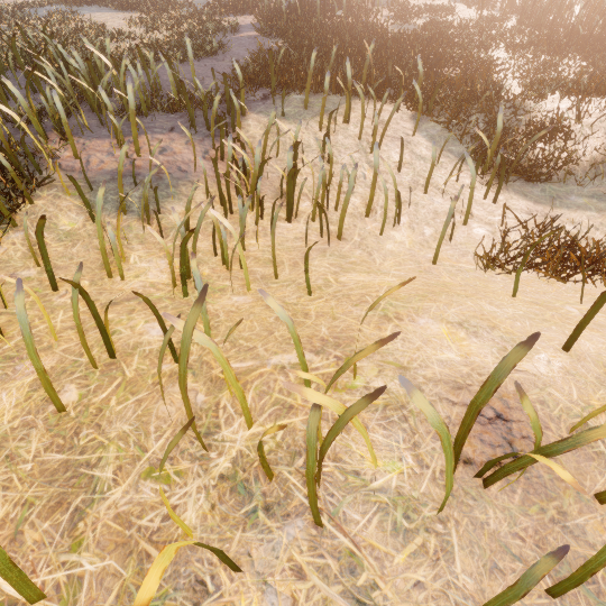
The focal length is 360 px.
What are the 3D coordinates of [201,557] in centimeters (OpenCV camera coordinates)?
(-47, 119, 172)

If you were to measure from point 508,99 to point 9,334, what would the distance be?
861cm

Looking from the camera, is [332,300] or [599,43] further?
[599,43]

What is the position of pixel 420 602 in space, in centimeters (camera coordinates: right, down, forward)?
(49, 124, 146)

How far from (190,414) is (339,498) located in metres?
0.86

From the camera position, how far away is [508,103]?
7.18 metres

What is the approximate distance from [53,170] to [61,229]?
1.24 meters

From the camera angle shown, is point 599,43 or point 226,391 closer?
point 226,391

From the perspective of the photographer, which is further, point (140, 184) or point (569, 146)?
point (569, 146)

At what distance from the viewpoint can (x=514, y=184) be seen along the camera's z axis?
244 inches

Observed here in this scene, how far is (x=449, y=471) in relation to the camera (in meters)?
1.45

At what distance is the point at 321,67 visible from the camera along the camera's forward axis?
8407 millimetres

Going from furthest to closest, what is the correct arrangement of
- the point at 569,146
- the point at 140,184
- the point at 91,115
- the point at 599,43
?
the point at 599,43 > the point at 91,115 > the point at 569,146 > the point at 140,184

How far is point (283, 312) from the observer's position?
202 centimetres

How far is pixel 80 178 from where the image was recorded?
213 inches

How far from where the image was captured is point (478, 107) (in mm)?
7255

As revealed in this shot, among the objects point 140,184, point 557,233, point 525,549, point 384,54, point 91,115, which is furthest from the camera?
point 384,54

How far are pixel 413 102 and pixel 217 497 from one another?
818cm

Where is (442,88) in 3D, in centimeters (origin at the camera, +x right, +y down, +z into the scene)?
(310, -476, 774)

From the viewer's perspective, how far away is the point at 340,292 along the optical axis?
3.69 meters

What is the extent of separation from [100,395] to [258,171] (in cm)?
373

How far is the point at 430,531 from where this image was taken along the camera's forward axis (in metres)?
1.64

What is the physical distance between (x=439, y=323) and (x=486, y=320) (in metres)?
0.42
